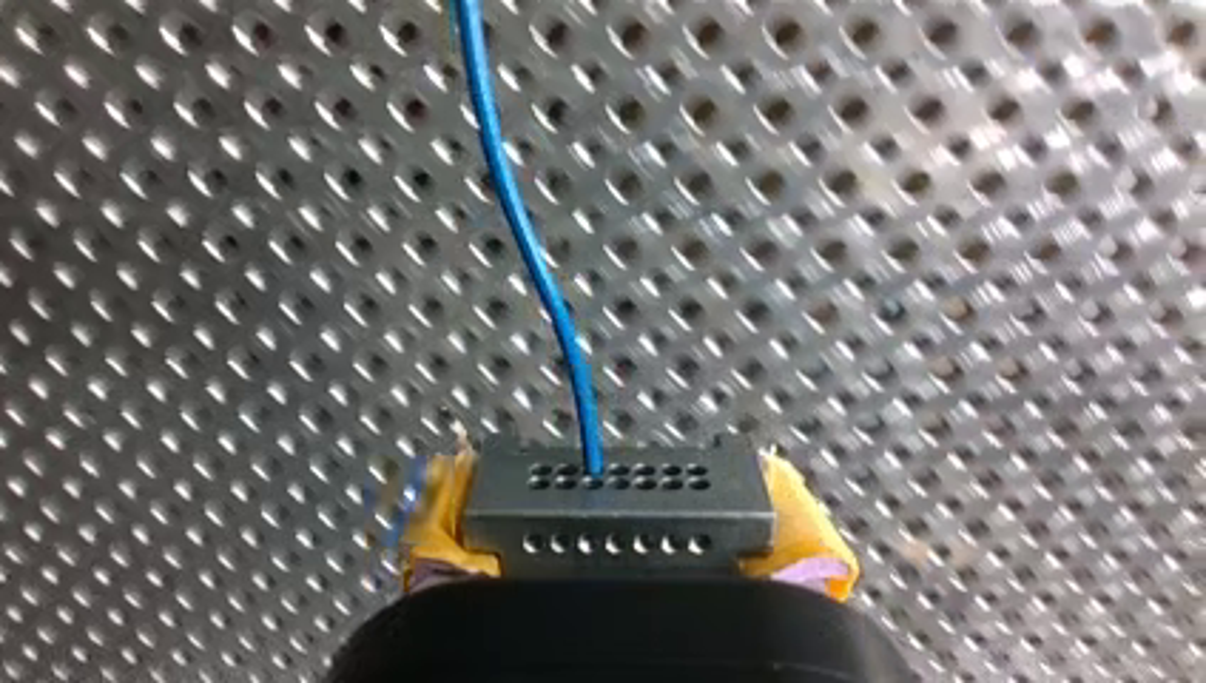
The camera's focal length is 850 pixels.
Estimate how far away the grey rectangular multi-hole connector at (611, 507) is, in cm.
11.4
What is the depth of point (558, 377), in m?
0.274
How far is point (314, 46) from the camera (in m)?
0.231
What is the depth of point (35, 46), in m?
0.234
